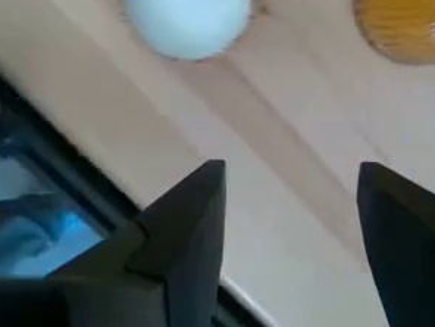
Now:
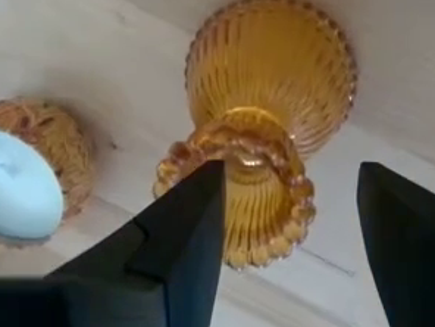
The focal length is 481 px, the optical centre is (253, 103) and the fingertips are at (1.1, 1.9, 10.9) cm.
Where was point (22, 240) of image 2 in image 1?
[173, 60]
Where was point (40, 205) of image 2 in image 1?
[204, 31]
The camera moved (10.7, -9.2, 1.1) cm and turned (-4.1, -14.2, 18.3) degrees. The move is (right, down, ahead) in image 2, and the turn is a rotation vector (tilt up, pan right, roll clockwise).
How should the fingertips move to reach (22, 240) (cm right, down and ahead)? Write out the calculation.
Match in image 1: (173, 60)
Lens distortion: small
Corrected for the turn = (173, 60) rotated by (4.1, 14.2, -18.3) degrees = (276, 35)
Parallax in x = 276 - 22 = 254 px
Pixels from centre = 276 - 253 = 23 px
Depth = (focal length * move right - pixels from centre * move ahead) / parallax = (481 * 10.7 - 23 * 1.1) / 254 = (5146.7 - 25.3) / 254 = 5121.4 / 254 = 20.2 cm
Right of the camera = (x - centre x) * depth / focal length = (22 - 253) * 20.2 / 481 = -9.7 cm
Down from the camera = (y - centre y) * depth / focal length = (240 - 103) * 20.2 / 481 = 5.8 cm
From the fingertips = (right, down, depth) - fingertips = (-9.7, 5.8, 20.2) - (1.1, 1.9, 10.9) = (-10.8, 3.9, 9.3) cm
Between the fingers? no
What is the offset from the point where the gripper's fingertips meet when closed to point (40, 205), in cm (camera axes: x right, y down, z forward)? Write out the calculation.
Match in image 1: (204, 31)
Lens distortion: small
Corrected for the turn = (204, 31) rotated by (4.1, 14.2, -18.3) degrees = (296, -4)
Parallax in x = 296 - 40 = 256 px
Pixels from centre = 296 - 253 = 43 px
Depth = (focal length * move right - pixels from centre * move ahead) / parallax = (481 * 10.7 - 43 * 1.1) / 256 = (5146.7 - 47.3) / 256 = 5099.4 / 256 = 19.9 cm
Right of the camera = (x - centre x) * depth / focal length = (40 - 253) * 19.9 / 481 = -8.8 cm
Down from the camera = (y - centre y) * depth / focal length = (205 - 103) * 19.9 / 481 = 4.2 cm
From the fingertips = (right, down, depth) - fingertips = (-8.8, 4.2, 19.9) - (1.1, 1.9, 10.9) = (-9.9, 2.3, 9.0) cm
Between the fingers? no
